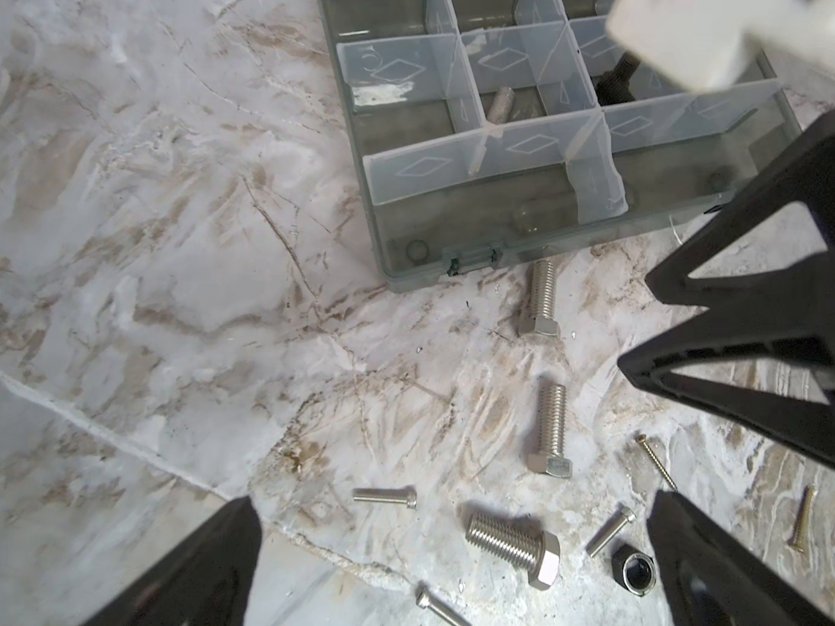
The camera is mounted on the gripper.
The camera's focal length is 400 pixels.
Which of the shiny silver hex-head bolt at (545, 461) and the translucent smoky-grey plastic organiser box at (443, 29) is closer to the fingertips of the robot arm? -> The shiny silver hex-head bolt.
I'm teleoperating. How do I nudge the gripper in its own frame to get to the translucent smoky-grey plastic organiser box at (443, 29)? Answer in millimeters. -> 6 mm left; 115 mm up; 248 mm forward.
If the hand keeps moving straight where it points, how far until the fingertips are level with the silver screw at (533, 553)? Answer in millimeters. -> 75 mm.
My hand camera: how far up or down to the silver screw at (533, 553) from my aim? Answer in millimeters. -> 129 mm down.
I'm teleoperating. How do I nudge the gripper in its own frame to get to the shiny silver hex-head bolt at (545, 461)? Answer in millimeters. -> 51 mm right; 91 mm down; 100 mm forward.
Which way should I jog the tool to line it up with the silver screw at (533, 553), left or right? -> Right.
